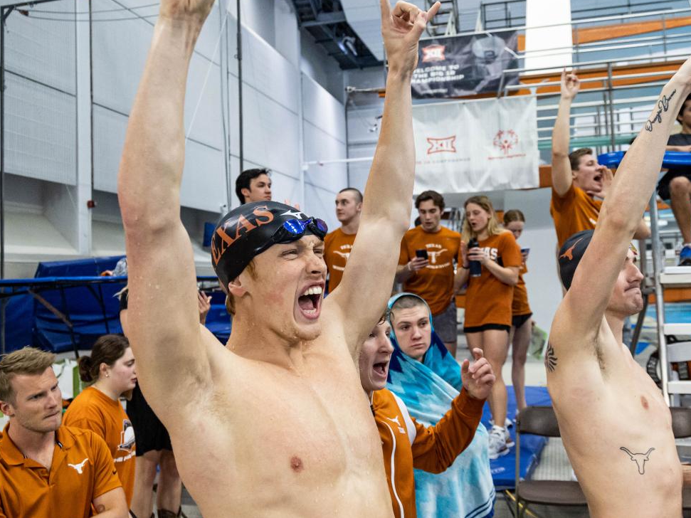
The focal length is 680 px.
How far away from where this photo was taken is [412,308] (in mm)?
3170

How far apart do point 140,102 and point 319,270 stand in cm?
59

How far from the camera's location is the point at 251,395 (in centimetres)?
140

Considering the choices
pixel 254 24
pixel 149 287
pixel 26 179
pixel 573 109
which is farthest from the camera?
pixel 254 24

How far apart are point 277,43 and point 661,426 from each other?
17.9 metres

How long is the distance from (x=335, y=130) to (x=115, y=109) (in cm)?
1257

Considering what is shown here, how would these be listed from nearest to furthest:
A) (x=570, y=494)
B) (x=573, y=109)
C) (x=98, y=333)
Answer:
(x=570, y=494)
(x=98, y=333)
(x=573, y=109)

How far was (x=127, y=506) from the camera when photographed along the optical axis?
2.86 metres

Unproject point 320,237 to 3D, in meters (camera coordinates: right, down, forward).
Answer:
(-0.06, -0.05, 1.67)

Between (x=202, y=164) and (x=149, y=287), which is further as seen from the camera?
(x=202, y=164)

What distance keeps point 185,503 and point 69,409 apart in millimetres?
1934

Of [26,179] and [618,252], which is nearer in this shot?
[618,252]

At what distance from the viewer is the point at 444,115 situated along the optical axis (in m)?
9.18

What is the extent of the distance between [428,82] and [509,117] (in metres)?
1.75

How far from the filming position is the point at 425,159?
9.30m

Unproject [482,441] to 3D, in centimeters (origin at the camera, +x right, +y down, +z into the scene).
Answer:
(65, 86, 320)

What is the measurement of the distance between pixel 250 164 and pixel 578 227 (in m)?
12.2

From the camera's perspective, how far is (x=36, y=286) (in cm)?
638

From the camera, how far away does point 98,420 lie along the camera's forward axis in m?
3.32

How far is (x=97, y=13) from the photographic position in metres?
10.3

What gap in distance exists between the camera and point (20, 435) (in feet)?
8.69

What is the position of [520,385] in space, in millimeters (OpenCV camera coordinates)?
(1486, 1069, 5704)

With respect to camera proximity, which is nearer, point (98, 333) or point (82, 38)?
point (98, 333)
